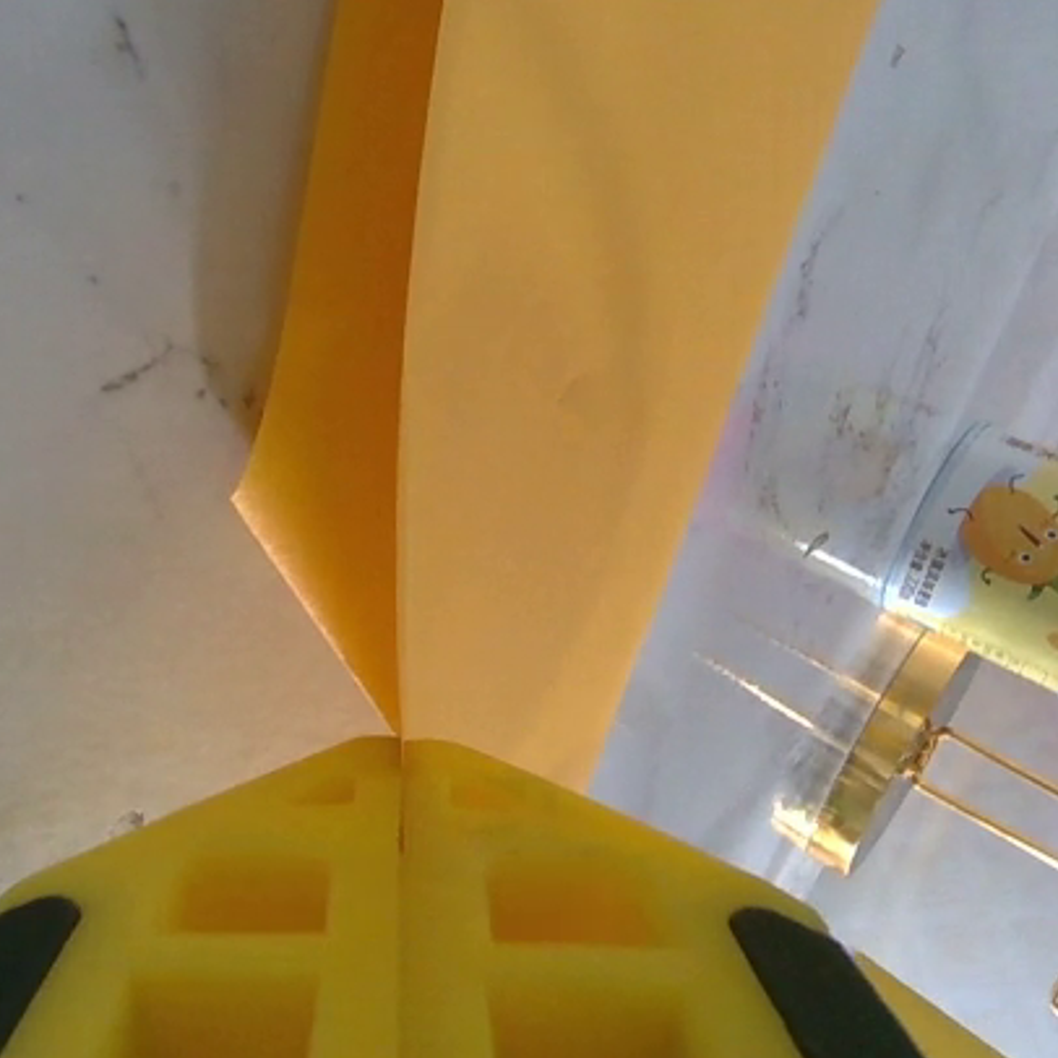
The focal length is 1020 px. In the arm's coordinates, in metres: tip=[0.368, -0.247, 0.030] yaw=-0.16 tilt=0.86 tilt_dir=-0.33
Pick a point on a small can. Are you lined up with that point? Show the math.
Small can: at (1030, 545)
Where the gripper would land if it went straight down: (269, 693)
Error right in the image: about 0.268 m
Error up in the image: about -0.126 m, ignoring height (the point only appears above the landing spot because of the viewpoint)
Image right, in the arm's axes = (cos(yaw), sin(yaw)) = (cos(-0.16), sin(-0.16)) = (0.987, -0.159)
Image up, in the arm's axes = (-sin(yaw), cos(yaw)) = (0.159, 0.987)
Move = error right * image right + error up * image up = 0.268 * (0.987, -0.159) + (-0.126) * (0.159, 0.987) = (0.244, -0.167) m
Goal = tip + move = (0.368, -0.247) + (0.244, -0.167) = (0.612, -0.414) m
Length of the move = sqrt(0.244^2 + (-0.167)^2) = 0.296 m
Lined up (within 0.02 m)? 0.296 >= 0.02, so no
